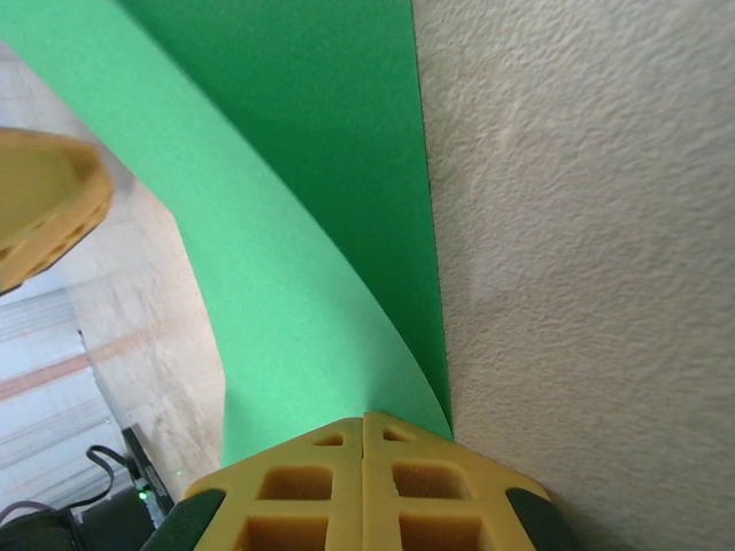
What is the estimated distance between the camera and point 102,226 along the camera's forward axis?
25.0 cm

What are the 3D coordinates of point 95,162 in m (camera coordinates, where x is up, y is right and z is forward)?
(0.035, -0.085, 0.143)

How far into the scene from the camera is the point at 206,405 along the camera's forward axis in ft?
0.650

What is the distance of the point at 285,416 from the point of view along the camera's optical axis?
0.121 m

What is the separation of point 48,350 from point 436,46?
74.3 centimetres

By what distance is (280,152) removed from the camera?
7.2cm

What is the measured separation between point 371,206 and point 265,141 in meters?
0.022

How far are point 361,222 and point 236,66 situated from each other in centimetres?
3.1

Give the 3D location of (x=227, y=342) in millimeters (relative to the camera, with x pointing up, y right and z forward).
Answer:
(-21, -40, 133)

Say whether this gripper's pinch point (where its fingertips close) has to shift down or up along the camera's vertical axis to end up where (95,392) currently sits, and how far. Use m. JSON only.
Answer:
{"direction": "down", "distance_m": 0.150}

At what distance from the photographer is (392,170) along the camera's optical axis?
0.062m

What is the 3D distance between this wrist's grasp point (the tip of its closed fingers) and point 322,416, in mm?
16

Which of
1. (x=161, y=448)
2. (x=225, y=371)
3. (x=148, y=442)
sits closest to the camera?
(x=225, y=371)

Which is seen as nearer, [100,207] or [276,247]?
[276,247]

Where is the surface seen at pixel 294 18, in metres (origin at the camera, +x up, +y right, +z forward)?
(0.035, -0.010, 0.062)

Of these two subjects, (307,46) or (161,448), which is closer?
(307,46)

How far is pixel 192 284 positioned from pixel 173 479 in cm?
28.2

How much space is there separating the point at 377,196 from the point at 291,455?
4.4cm

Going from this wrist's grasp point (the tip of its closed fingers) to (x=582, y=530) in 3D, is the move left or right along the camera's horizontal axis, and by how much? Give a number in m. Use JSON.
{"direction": "right", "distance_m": 0.029}

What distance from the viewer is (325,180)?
0.069 meters

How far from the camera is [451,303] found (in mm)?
65

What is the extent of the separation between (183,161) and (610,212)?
0.084m

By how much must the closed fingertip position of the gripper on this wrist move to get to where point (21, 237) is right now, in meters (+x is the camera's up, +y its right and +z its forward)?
(0.044, -0.095, 0.029)

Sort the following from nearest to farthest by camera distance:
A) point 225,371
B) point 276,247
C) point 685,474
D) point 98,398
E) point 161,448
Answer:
point 685,474 → point 276,247 → point 225,371 → point 161,448 → point 98,398

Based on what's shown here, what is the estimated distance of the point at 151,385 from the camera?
0.970ft

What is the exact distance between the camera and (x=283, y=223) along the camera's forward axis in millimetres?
81
